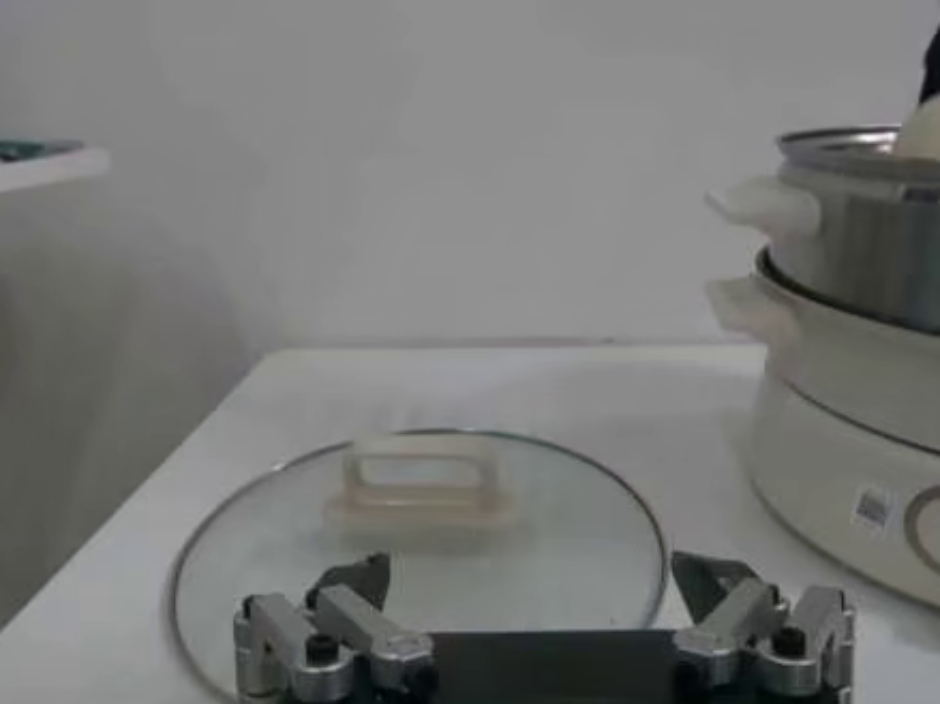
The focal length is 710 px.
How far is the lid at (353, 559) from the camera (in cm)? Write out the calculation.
True size ≈ 28.6 cm
Opposite edges: (170, 591), (647, 508)
Size in pixels = √((647 − 170)² + (591 − 508)²) = 484 px
Depth = focal length × true size ÷ size in pixels = 710 × 28.6 ÷ 484 = 42.0 cm
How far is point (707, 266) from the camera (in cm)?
69.7
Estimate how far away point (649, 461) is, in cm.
51.0
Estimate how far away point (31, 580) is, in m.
0.899
